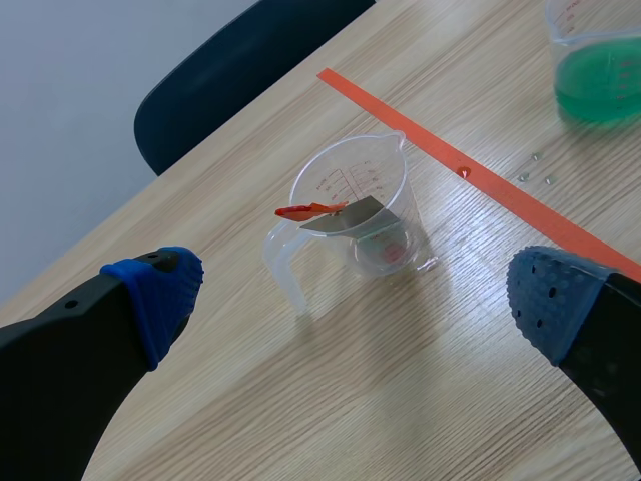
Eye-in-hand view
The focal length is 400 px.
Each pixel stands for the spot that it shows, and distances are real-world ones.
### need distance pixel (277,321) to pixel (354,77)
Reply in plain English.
Approximately 34.0 cm.

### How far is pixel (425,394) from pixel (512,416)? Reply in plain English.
It comes to 5.4 cm.

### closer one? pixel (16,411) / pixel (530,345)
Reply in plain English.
Pixel (16,411) is closer.

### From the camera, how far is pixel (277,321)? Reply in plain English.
Its depth is about 35.7 cm.

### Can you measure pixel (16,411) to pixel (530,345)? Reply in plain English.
26.8 cm

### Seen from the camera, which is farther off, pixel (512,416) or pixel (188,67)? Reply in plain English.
Pixel (188,67).

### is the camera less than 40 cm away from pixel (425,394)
yes

